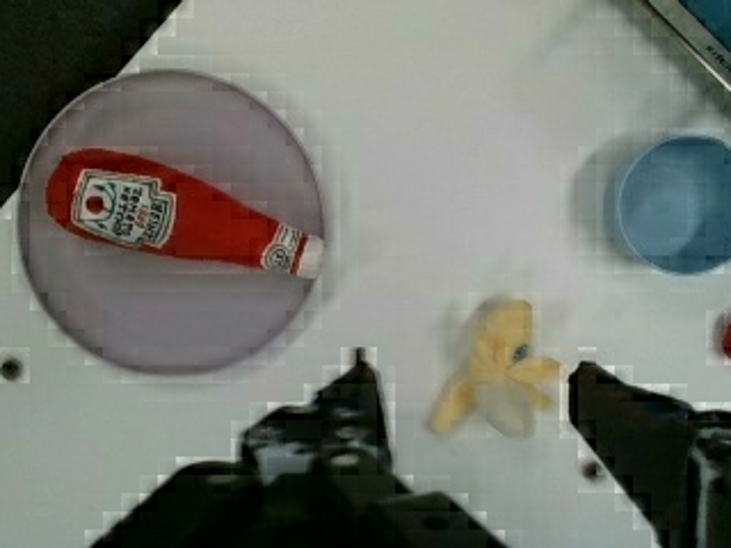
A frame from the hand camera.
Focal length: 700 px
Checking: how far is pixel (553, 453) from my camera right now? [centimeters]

Along the camera's viewing axis, pixel (553, 453) is 60.5 cm out.

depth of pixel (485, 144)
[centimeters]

The range from the camera to pixel (485, 144) is 60.0 cm.

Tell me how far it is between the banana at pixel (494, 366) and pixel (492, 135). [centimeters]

Straight-line distance, the banana at pixel (494, 366) to pixel (492, 135): 19.5 cm.

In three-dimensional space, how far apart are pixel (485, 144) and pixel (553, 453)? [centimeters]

Pixel (553, 453) lies at a distance from pixel (485, 144) of about 26.7 cm.

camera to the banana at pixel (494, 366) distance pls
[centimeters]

The estimated depth of the banana at pixel (494, 366) from the camera is 59.7 cm.

